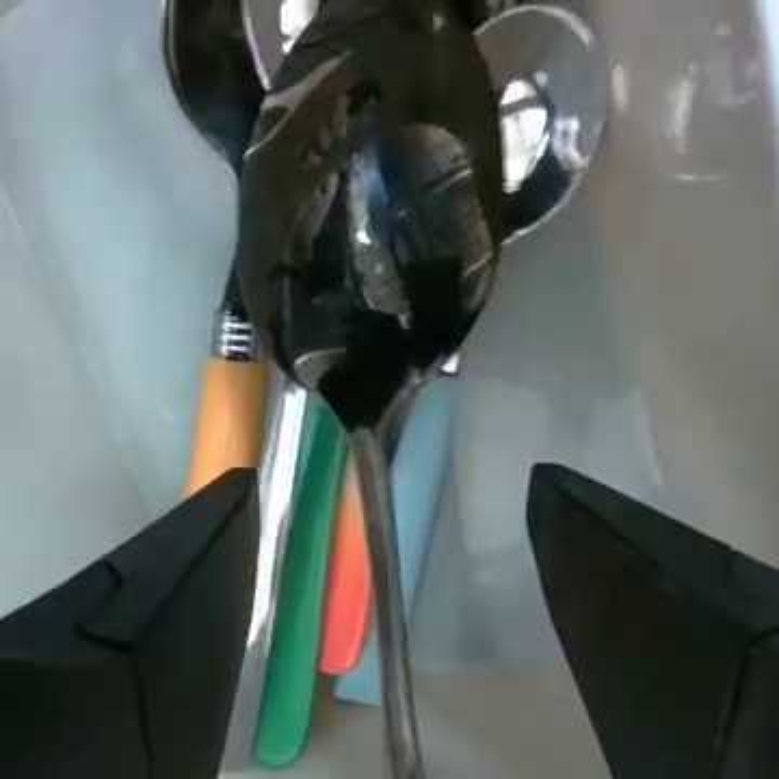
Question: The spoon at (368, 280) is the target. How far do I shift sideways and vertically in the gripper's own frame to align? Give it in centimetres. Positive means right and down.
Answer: -0.6, -3.4

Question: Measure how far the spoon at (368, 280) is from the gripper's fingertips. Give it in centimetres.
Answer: 3.5

